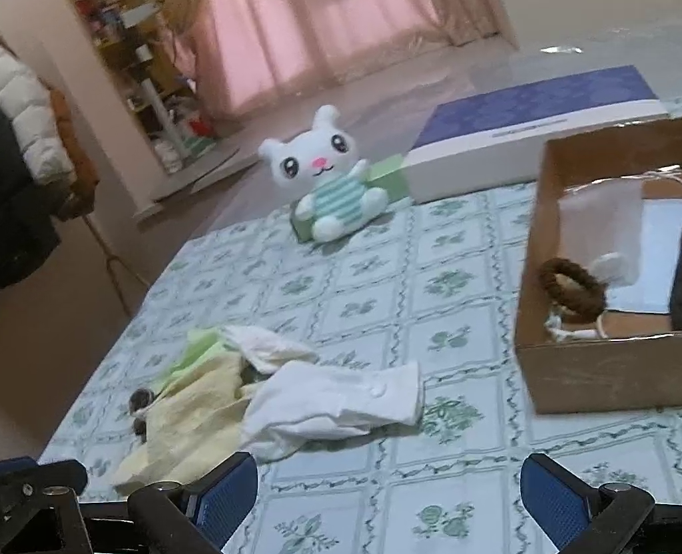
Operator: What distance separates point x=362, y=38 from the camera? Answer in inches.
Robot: 79.9 inches
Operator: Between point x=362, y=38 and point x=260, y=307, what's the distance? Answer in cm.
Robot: 178.9 centimetres
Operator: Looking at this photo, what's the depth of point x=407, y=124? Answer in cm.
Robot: 102.8 centimetres
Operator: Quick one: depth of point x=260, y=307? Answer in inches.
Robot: 24.6 inches
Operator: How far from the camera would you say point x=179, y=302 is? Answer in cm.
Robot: 75.9 centimetres
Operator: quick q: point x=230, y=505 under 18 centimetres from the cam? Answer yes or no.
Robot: yes
